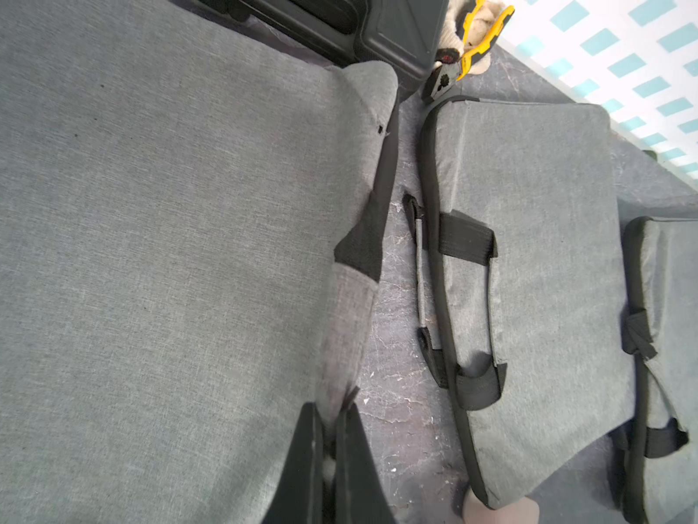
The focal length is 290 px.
How much distance lies between the spot at pixel (460, 401) and the spot at pixel (511, 83), point to point, in inches?
14.5 inches
What depth would a depth sensor at the camera report for the spot at pixel (460, 401), in inches?
12.0 inches
The spot at pixel (20, 251) and the spot at pixel (132, 77): which of them is farther from the lens?
the spot at pixel (132, 77)
Distance of the spot at pixel (16, 474) from the lens, in inches?
6.1 inches
Guess how far the spot at pixel (407, 350) is from the lens. (Unit: inches)
12.4 inches
Where along the depth axis is the spot at pixel (661, 133), counting from the camera, in inches?
20.9 inches
For this image, determine the depth of the spot at pixel (511, 83). (Unit: inches)
15.4 inches
Based on this photo, what's the distance between the spot at pixel (16, 474) and the spot at pixel (132, 77), in inches?
9.5 inches
